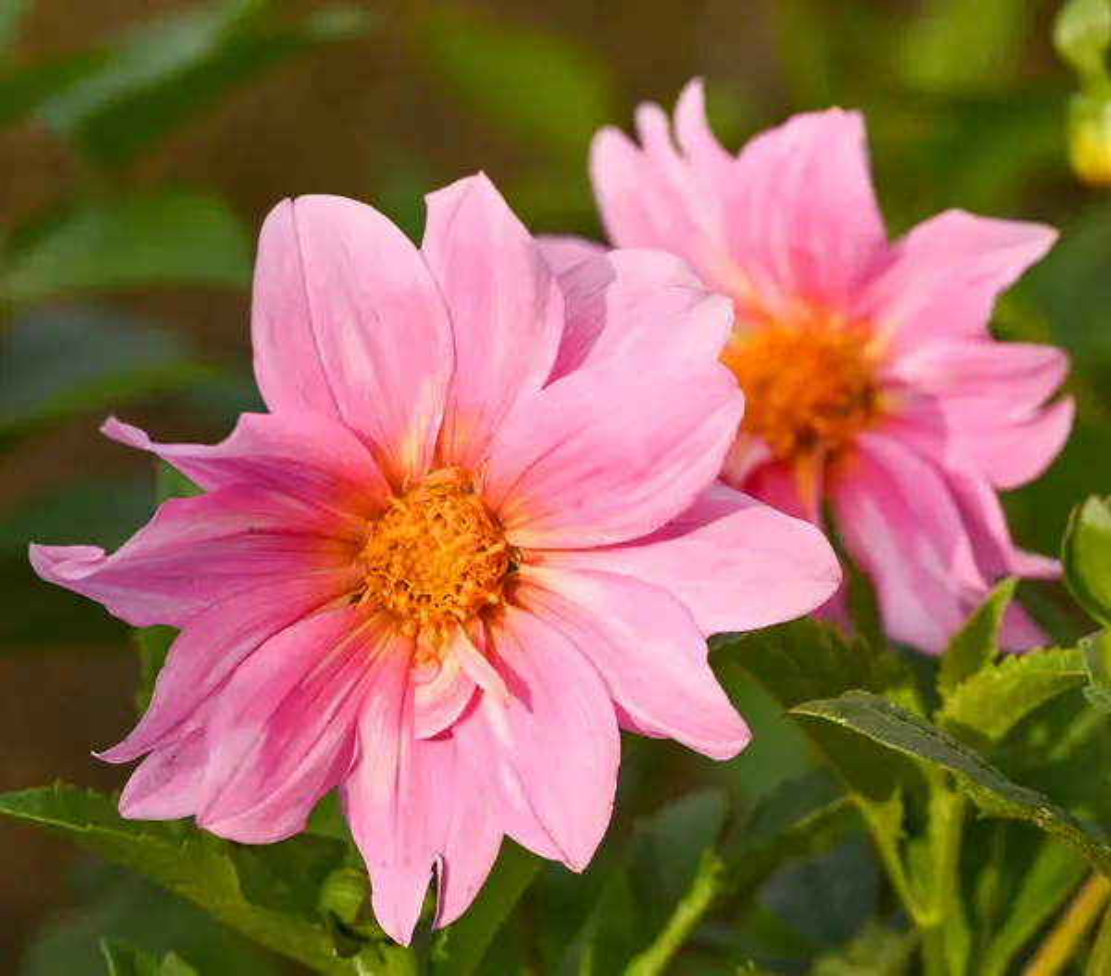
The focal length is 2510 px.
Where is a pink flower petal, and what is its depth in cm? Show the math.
Position in the image: (206, 556)
Endpoints: (43, 578), (358, 538)
Size in pixels = sqrt((358 - 43)^2 + (578 - 538)^2) = 318 px
Physical size ≈ 3.8 cm
Depth = focal length * physical size / size in pixels = 2510 * 3.8 / 318 = 30.0 cm
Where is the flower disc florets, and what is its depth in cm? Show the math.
Position in the image: (436, 558)
Endpoints: (413, 636), (458, 478)
Size in pixels = sqrt((458 - 413)^2 + (636 - 478)^2) = 164 px
Physical size ≈ 2.1 cm
Depth = focal length * physical size / size in pixels = 2510 * 2.1 / 164 = 32.1 cm
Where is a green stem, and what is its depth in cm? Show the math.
Position in the image: (902, 882)
Endpoints: (865, 819), (924, 926)
Size in pixels = sqrt((924 - 865)^2 + (926 - 819)^2) = 122 px
Physical size ≈ 1.7 cm
Depth = focal length * physical size / size in pixels = 2510 * 1.7 / 122 = 35.0 cm
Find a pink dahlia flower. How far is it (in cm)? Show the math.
Position in the image: (449, 549)
Endpoints: (232, 838), (665, 254)
Size in pixels = sqrt((665 - 232)^2 + (838 - 254)^2) = 727 px
Physical size ≈ 8.9 cm
Depth = focal length * physical size / size in pixels = 2510 * 8.9 / 727 = 30.7 cm
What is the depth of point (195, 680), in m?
0.298
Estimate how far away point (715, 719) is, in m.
0.295
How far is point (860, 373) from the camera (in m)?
0.387
